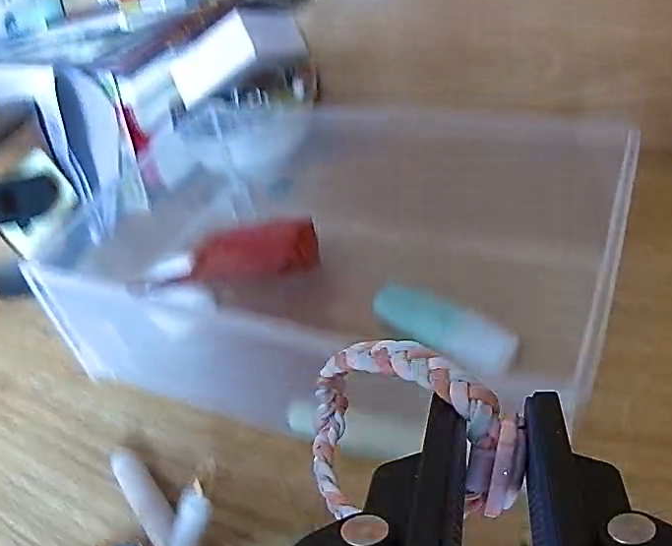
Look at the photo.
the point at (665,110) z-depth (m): 0.345
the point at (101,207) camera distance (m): 0.305
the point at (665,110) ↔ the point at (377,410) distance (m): 0.285
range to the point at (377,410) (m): 0.212
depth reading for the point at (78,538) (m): 0.238
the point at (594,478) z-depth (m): 0.082
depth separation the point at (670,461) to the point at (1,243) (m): 0.166
